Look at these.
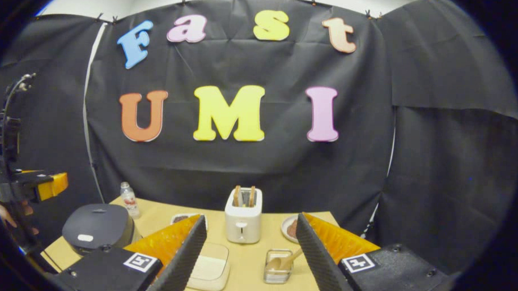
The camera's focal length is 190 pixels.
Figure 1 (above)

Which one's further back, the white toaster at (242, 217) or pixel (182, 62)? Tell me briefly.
Looks like pixel (182, 62).

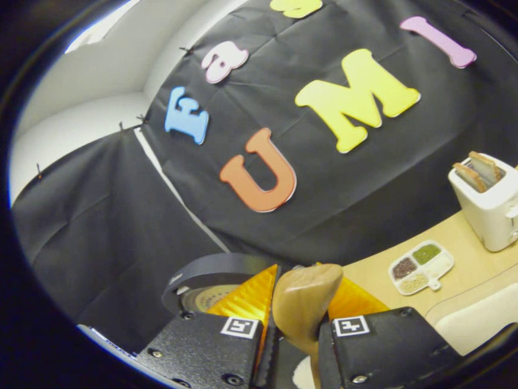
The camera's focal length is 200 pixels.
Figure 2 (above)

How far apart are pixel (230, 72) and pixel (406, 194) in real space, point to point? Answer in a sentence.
It comes to 896mm.

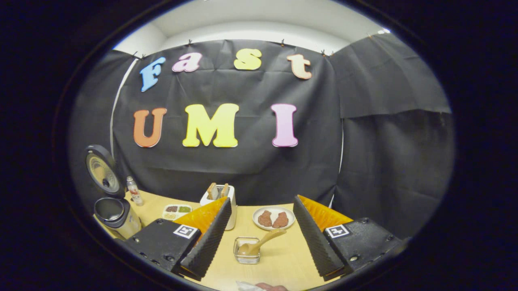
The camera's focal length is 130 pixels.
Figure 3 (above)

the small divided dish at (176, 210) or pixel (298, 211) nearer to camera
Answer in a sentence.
Pixel (298, 211) sits closer.

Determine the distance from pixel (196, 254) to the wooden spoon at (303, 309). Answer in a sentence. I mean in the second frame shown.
That's roughly 1026mm.

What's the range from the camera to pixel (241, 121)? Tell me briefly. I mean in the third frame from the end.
Approximately 881mm.

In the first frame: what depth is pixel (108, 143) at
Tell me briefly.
Maybe 786mm.

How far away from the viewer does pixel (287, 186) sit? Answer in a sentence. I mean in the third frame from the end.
The depth is 915mm.

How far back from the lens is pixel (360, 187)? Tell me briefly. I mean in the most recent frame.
Somewhere near 604mm.

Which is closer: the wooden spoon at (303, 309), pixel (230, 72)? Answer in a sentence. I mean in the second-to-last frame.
The wooden spoon at (303, 309) is the nearer one.

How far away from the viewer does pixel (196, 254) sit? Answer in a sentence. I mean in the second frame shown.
That's 973mm.

